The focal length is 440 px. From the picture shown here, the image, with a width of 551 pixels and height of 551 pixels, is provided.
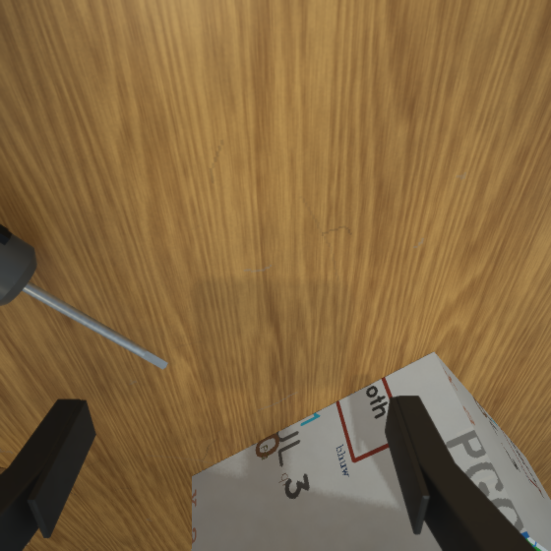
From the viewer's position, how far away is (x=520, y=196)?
0.454 feet

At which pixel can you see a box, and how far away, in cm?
(354, 477), 17.8 cm

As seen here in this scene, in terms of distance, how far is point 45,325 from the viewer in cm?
14.7

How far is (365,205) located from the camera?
132 millimetres

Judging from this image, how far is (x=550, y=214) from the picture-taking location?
14.5 cm

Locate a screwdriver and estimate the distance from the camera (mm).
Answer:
(18,276), 111 mm

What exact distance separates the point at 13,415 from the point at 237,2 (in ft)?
0.57

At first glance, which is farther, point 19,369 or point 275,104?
point 19,369

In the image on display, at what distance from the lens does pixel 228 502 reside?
20.9 centimetres

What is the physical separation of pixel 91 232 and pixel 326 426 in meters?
0.13

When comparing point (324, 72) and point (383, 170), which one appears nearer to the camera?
point (324, 72)

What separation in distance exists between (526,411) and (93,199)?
24.1cm

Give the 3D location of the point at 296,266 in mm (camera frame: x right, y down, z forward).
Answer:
(7, -3, 145)

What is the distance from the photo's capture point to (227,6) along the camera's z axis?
93 mm

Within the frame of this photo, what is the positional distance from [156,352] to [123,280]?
0.122 ft

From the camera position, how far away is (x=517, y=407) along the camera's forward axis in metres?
0.23

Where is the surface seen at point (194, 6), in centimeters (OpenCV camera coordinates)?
(-1.7, -5.7, 9.2)

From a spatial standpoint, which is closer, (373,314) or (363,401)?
(373,314)

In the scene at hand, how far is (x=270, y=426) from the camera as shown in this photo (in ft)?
0.69
